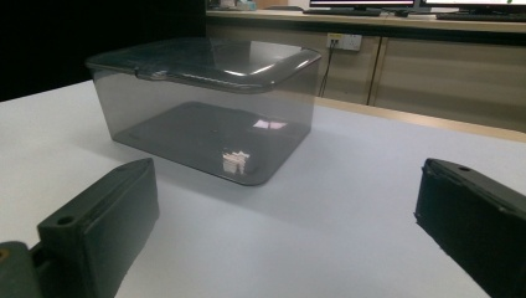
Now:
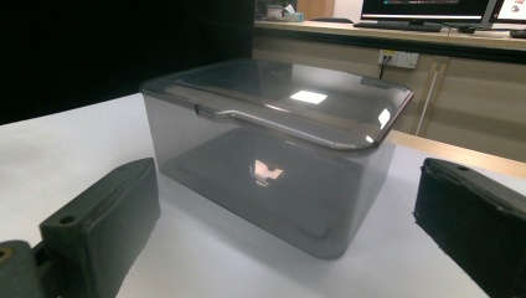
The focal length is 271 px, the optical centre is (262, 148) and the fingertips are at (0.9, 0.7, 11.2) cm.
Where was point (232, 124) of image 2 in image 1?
[167, 82]
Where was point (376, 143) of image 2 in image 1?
[276, 84]
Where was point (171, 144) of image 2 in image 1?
[122, 115]
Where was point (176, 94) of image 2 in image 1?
[119, 64]
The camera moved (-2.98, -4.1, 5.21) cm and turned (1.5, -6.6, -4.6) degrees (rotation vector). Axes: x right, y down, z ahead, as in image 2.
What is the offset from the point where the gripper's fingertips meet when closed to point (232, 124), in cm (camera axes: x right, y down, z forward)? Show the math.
Same point in image 1: (167, 82)
Lens distortion: small
With the camera's turn undone = (167, 82) rotated by (-1.5, 6.6, 4.6) degrees = (206, 86)
Shift in y = 86 - 124 = -38 px
Pixels from centre = 86 - 148 = -62 px
Depth = (focal length * move down - pixels from centre * move ahead) / shift = (271 * (-4.1) - (-62) * 5.21) / (-38) = (-1111.1 - (-323.02)) / (-38) = -788.08 / (-38) = 20.7 cm
Right of the camera = (x - centre x) * depth / focal length = (232 - 262) * 20.7 / 271 = -2.3 cm
Down from the camera = (y - centre y) * depth / focal length = (124 - 148) * 20.7 / 271 = -1.8 cm
From the fingertips = (right, down, depth) - fingertips = (-2.3, -1.8, 20.7) - (0.9, 0.7, 11.2) = (-3.2, -2.5, 9.5) cm
Between the fingers? no
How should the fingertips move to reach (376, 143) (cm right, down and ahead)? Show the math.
Same point in image 1: (276, 84)
Lens distortion: small
With the camera's turn undone = (276, 84) rotated by (-1.5, 6.6, 4.6) degrees = (312, 93)
Shift in x = 312 - 376 = -64 px
Pixels from centre = 312 - 262 = 50 px
Depth = (focal length * move right - pixels from centre * move ahead) / shift = (271 * (-2.98) - 50 * 5.21) / (-64) = (-807.58 - 260.5) / (-64) = -1068.08 / (-64) = 16.7 cm
Right of the camera = (x - centre x) * depth / focal length = (376 - 262) * 16.7 / 271 = 7.0 cm
Down from the camera = (y - centre y) * depth / focal length = (143 - 148) * 16.7 / 271 = -0.3 cm
From the fingertips = (right, down, depth) - fingertips = (7.0, -0.3, 16.7) - (0.9, 0.7, 11.2) = (6.1, -1.0, 5.5) cm
Between the fingers? no
